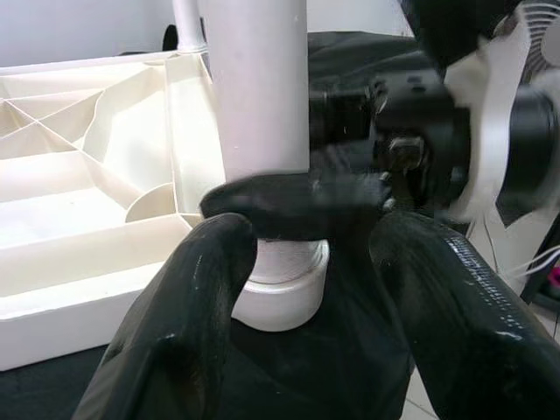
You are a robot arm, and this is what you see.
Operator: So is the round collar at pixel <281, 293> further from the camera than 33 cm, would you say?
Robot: no
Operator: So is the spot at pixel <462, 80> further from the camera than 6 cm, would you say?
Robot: yes
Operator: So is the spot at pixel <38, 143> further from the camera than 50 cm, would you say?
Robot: no
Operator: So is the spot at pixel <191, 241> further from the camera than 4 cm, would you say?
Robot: yes
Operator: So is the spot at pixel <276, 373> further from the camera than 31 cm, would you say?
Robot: no
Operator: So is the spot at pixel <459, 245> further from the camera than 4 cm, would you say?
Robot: yes
